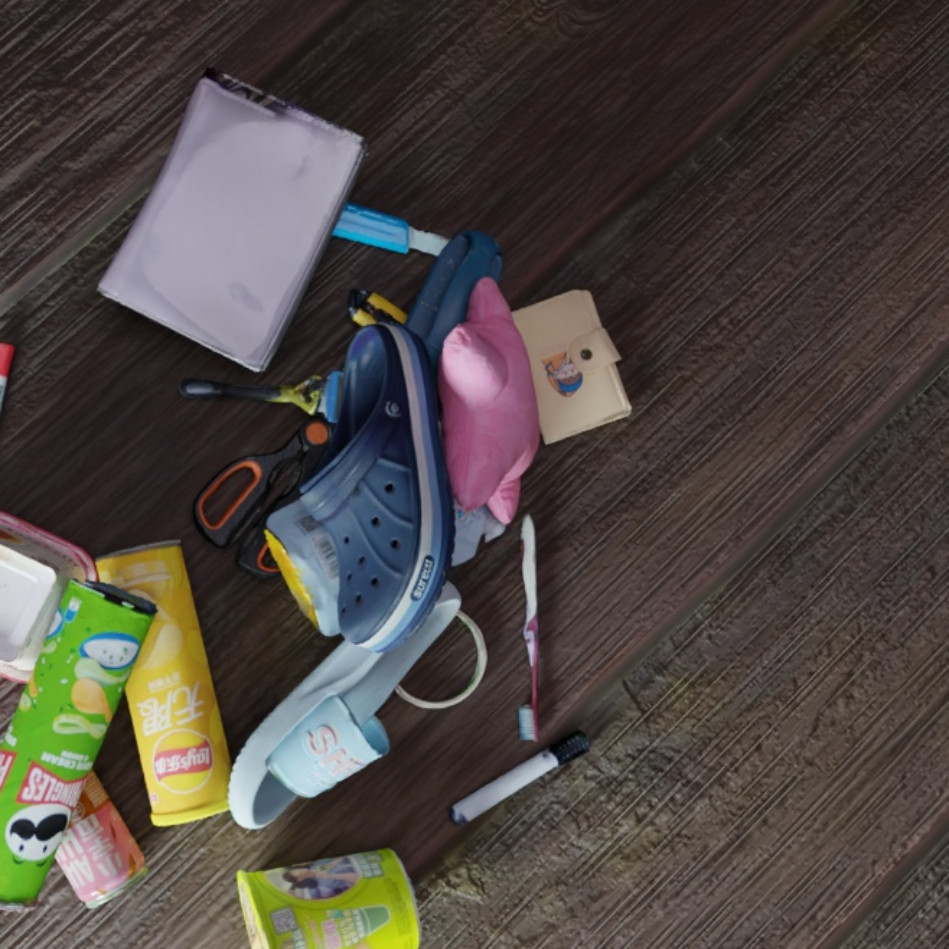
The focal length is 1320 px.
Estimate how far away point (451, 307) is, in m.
1.034
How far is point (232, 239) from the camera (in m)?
0.990
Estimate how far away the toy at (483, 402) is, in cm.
100.3
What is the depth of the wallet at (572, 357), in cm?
111.2
